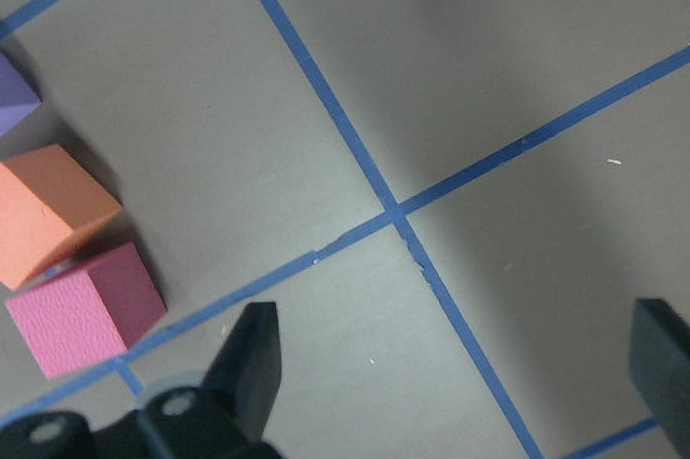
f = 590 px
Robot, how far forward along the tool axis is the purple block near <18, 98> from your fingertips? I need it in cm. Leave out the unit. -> 22.4
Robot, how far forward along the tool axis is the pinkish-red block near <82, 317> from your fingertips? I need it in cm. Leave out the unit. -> 18.7
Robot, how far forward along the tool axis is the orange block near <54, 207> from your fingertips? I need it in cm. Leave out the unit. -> 19.1
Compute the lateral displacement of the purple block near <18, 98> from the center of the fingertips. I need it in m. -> 0.270 left
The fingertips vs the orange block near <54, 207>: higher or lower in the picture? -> lower
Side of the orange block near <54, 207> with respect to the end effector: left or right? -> left
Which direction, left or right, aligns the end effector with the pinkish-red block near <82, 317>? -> left
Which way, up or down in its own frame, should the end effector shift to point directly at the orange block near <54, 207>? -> down
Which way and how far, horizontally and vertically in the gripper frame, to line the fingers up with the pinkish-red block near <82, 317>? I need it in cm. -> 22.3 left, 9.7 down
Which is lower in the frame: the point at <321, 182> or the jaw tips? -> the jaw tips
